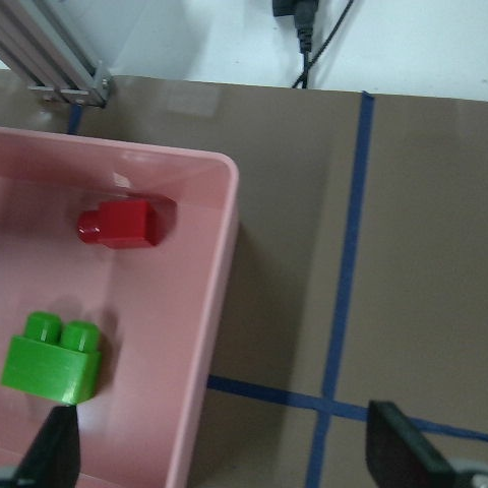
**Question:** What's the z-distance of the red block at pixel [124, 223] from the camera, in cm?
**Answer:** About 35.5 cm

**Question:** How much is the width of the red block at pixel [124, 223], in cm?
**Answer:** About 3.7 cm

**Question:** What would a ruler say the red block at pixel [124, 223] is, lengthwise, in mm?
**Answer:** About 63 mm

